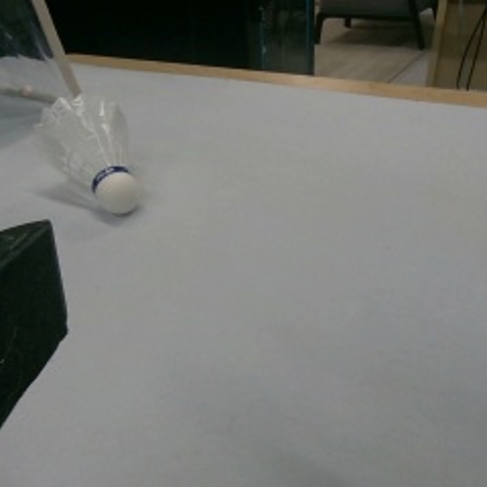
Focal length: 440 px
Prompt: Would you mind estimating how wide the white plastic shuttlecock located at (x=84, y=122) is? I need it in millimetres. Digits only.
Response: 45

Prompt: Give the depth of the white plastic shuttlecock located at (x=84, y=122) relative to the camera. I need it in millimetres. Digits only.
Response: 277

